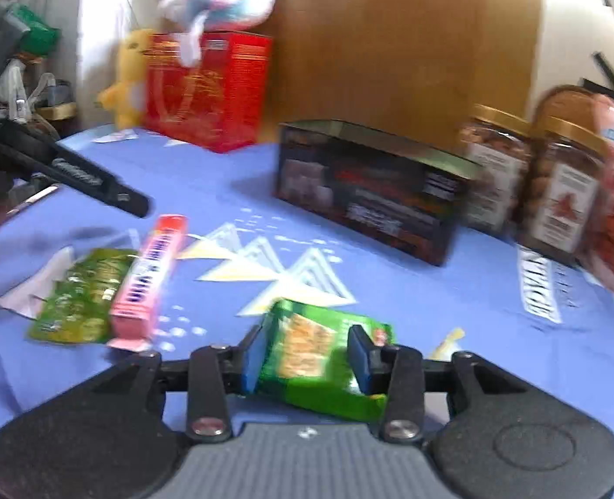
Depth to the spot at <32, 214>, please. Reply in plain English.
Close to 0.278 m.
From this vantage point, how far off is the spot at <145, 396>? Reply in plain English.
The camera is 0.063 m from the spot at <145, 396>.
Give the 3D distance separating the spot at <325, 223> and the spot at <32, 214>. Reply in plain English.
approx 0.343 m
